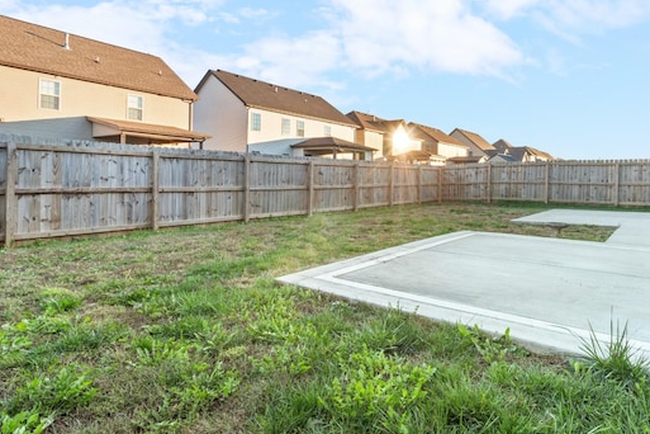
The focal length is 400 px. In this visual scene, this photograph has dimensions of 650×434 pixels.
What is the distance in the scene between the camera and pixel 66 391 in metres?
1.87

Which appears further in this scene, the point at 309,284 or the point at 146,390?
the point at 309,284

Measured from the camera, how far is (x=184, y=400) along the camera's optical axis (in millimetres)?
1830

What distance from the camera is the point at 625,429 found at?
1.42 meters

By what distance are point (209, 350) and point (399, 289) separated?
1695 millimetres

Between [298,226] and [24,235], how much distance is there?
4.37 m

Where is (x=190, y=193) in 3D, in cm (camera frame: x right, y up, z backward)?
(-262, 47, -799)

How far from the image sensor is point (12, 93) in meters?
13.3

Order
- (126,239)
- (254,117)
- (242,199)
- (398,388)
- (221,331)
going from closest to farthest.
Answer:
1. (398,388)
2. (221,331)
3. (126,239)
4. (242,199)
5. (254,117)

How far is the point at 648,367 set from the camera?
1.87 m

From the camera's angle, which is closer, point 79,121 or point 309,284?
point 309,284

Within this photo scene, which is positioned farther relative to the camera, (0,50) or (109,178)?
(0,50)

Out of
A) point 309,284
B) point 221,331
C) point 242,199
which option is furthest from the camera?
point 242,199

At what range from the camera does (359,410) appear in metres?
1.63

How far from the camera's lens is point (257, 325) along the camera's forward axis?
103 inches

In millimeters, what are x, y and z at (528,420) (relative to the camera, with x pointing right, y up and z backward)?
(778, -772, -1491)

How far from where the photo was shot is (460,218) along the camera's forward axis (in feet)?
31.6

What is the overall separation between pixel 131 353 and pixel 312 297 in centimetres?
137

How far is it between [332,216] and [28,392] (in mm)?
8522

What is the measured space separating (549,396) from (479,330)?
72 cm

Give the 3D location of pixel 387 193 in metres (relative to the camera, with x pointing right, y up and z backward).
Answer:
(2.16, 0.82, -13.49)

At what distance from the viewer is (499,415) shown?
60.3 inches

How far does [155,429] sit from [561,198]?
16.3 metres
